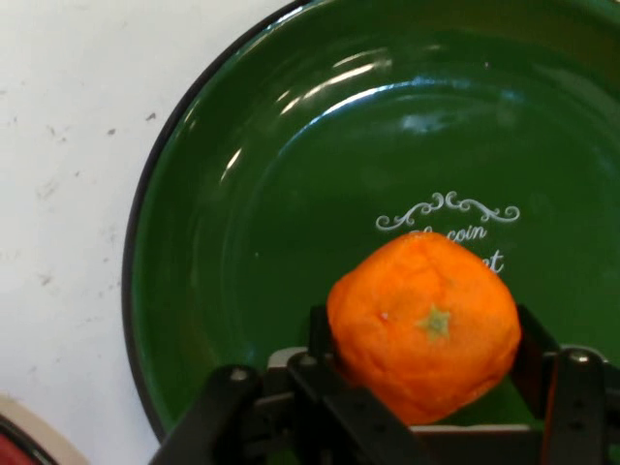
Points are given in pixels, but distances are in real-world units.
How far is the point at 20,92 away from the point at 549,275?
0.777ft

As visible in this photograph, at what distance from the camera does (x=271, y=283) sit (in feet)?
0.751

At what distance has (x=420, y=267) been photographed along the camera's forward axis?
16.8 centimetres

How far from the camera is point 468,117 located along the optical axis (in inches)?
9.39

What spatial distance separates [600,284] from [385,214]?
0.273 feet

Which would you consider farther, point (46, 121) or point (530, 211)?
point (46, 121)

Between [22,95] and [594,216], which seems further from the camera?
[22,95]

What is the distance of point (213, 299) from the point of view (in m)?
0.226

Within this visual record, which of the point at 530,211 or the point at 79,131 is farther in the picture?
the point at 79,131

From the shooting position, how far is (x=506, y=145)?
0.235m

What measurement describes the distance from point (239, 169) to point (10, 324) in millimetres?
112

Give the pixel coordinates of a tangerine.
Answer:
(423, 325)

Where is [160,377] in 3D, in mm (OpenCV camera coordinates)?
(-52, 50, 203)

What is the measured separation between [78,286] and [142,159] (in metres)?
0.059

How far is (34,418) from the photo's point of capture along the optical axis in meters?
0.229

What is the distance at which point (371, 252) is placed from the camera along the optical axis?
0.752 feet

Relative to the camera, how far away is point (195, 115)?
224mm

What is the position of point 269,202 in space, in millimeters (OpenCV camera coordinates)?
(-16, -12, 236)
